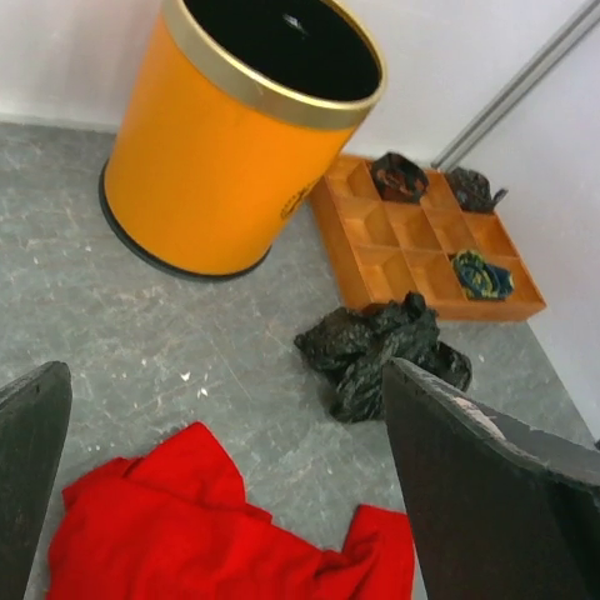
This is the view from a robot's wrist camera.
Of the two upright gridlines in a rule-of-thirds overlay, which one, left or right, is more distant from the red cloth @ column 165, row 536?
right
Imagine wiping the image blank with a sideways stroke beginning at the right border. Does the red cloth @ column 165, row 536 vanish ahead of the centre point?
no
